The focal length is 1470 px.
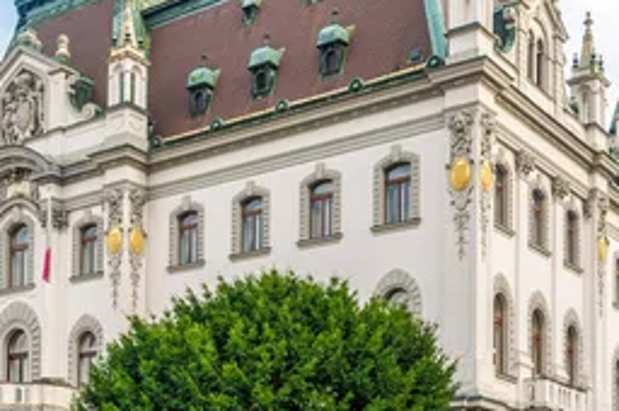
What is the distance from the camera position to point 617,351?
50.9 m

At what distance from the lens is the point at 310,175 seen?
44716mm

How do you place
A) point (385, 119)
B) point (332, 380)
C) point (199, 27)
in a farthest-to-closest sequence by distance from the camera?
point (199, 27) → point (385, 119) → point (332, 380)

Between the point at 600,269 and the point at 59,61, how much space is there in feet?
64.7

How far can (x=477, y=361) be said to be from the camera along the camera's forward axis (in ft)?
131

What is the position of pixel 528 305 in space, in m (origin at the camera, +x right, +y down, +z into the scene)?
(6.43, 2.96, 43.72)

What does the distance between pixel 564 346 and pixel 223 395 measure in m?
14.8

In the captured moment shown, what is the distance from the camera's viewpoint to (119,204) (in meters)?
48.4

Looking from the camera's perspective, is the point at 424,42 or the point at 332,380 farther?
the point at 424,42

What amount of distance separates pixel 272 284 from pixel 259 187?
835 centimetres

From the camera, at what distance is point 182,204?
48050mm

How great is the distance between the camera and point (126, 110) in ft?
160

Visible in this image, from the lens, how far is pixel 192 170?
47.9m

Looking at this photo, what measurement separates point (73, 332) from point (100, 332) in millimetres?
1491

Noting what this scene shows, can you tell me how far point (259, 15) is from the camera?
4938 cm

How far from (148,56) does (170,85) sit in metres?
1.95

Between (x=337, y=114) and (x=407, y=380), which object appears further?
(x=337, y=114)

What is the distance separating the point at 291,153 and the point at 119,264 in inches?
290

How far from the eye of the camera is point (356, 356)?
120 ft

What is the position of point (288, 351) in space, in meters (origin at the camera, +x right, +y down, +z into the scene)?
(-0.51, 3.58, 36.04)

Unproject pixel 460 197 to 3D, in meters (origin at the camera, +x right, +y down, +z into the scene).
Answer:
(4.15, -0.23, 40.83)

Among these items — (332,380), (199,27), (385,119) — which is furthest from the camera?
(199,27)

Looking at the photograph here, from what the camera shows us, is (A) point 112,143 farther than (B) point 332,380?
Yes
